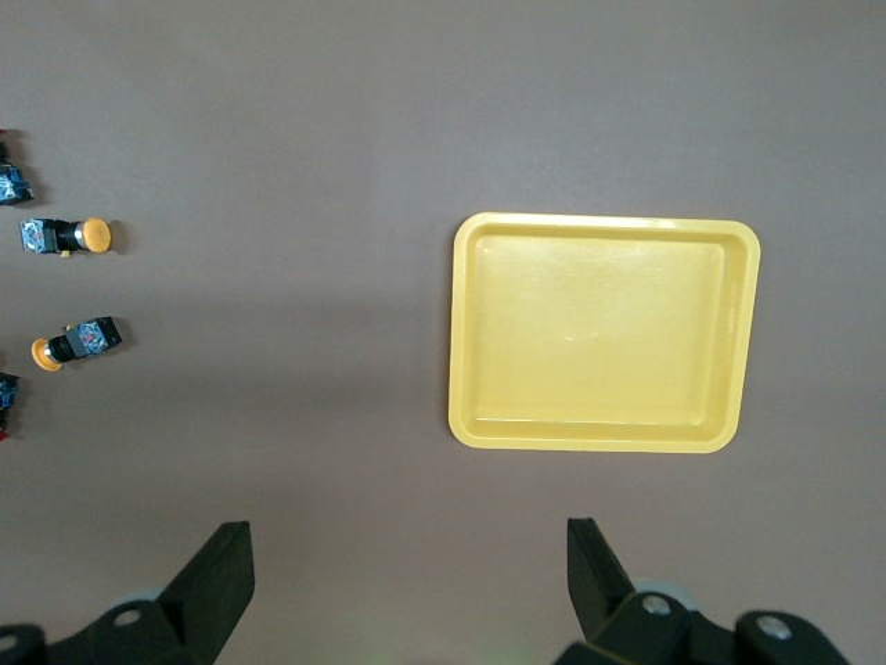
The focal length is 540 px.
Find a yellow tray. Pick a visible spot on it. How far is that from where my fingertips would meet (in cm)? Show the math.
Where the fingertips would meet: pixel (410, 530), depth ≈ 16.4 cm
Yellow tray: pixel (605, 334), depth ≈ 62.0 cm
Ahead = object depth - fingertip depth = 62.0 - 16.4 = 45.6 cm
Right of the fingertips ≈ 19.5 cm
Down from the fingertips ≈ -6.0 cm
Straight-line distance = sqrt(ahead^2 + right^2 + down^2) = sqrt(45.6^2 + 19.5^2 + (-6.0)^2) = 50.0 cm
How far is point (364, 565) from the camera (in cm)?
67.0
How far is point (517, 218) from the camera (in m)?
0.58
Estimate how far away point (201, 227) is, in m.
0.60
